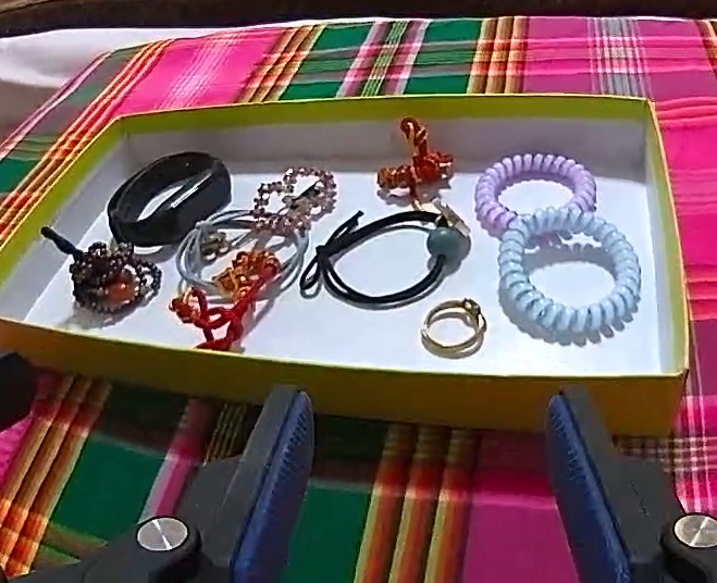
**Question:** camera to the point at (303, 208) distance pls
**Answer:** 11.9 inches

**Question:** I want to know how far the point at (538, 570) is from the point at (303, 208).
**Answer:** 7.4 inches

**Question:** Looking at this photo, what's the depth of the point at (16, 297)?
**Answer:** 11.3 inches

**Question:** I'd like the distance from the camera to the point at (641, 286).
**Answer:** 9.2 inches

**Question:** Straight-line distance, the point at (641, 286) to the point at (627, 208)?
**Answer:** 1.8 inches

